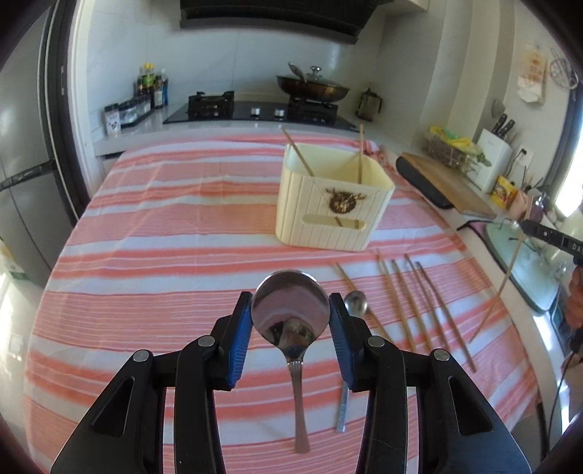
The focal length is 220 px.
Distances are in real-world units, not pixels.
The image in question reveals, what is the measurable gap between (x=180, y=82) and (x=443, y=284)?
132.8 cm

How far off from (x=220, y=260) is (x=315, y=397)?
0.714ft

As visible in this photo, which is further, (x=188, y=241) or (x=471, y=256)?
(x=471, y=256)

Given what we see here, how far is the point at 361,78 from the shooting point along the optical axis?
996 mm

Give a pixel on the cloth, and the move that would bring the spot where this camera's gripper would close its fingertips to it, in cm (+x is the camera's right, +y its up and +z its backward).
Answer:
[182,255], offset (-15.6, 1.4, -17.2)

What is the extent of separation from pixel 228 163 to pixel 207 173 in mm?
71

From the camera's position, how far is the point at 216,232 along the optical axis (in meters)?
0.347

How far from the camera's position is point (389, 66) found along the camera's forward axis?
0.833 metres

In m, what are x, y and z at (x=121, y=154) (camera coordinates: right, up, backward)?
(-0.549, 0.283, -0.543)

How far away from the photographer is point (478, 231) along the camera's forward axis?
14.99 inches

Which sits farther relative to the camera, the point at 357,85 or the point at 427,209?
the point at 357,85

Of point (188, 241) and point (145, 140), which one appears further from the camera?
point (145, 140)

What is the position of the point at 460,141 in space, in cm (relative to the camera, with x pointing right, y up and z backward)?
(66.6, 39.0, -62.4)

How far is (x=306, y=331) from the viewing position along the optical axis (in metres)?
0.101

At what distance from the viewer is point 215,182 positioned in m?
0.446

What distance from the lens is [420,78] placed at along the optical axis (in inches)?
26.34

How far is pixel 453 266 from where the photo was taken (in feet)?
1.231

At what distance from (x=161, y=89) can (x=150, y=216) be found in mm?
884

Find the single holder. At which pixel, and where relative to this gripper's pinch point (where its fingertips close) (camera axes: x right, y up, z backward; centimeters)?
(328, 219), offset (5.6, 6.6, -18.6)
